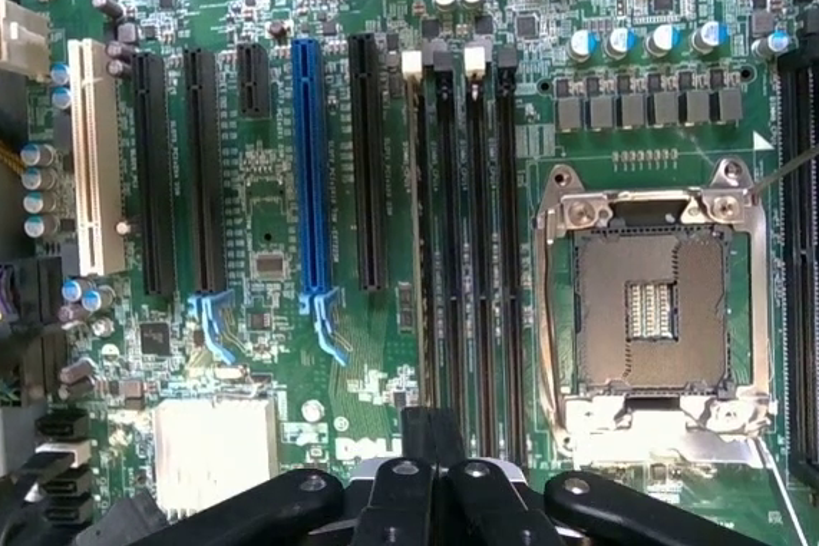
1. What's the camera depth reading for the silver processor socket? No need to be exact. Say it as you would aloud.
Twenty centimetres
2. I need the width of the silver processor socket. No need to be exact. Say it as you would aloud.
Eight centimetres
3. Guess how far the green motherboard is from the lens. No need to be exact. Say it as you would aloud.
Twenty-one centimetres
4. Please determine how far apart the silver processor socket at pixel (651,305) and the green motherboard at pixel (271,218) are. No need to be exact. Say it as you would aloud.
Fourteen centimetres
